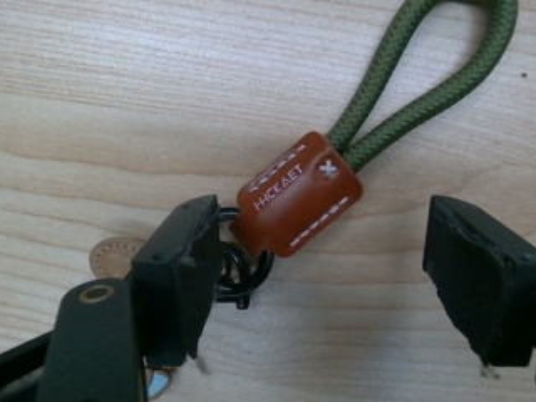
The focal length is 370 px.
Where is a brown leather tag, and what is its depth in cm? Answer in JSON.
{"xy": [298, 196], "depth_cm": 10.4}
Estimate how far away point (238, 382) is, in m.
0.127
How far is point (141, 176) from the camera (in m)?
0.118
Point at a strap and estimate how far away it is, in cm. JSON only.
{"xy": [458, 86], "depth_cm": 10.2}
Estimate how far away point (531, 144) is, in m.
0.111
